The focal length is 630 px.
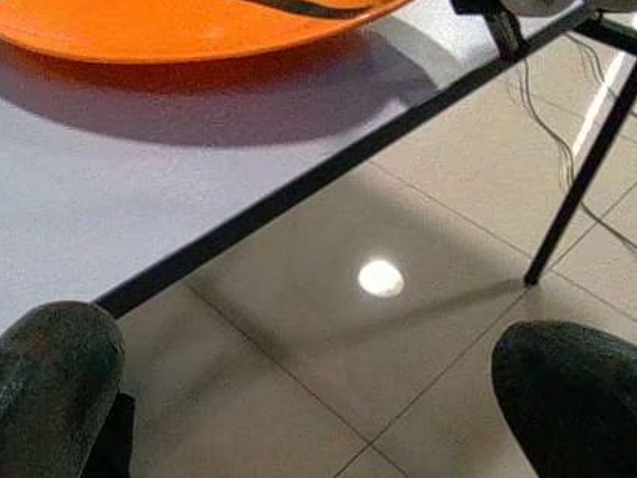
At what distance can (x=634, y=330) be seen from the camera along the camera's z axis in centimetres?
109.8

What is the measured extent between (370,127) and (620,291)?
1.010m

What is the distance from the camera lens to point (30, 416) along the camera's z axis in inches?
2.57

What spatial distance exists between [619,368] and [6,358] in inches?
2.77

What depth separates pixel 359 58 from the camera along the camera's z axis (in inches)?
12.80

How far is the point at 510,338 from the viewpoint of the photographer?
0.326ft

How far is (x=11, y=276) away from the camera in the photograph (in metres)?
0.203

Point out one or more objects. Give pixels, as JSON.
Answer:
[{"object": "orange plate", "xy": [172, 11]}]

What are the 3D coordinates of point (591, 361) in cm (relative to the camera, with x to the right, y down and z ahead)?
(3.3, 1.5, 8.0)

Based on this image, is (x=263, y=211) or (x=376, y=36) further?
(x=376, y=36)

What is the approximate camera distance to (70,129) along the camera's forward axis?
0.870 feet

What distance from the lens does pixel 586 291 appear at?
3.737 feet

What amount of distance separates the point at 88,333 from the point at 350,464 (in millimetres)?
843

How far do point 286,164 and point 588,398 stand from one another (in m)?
0.195

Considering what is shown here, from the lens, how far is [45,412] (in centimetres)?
6.9

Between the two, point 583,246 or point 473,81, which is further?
point 583,246

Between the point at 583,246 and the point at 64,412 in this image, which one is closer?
the point at 64,412

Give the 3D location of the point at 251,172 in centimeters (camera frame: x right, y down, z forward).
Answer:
(-2.8, -2.7, 25.5)
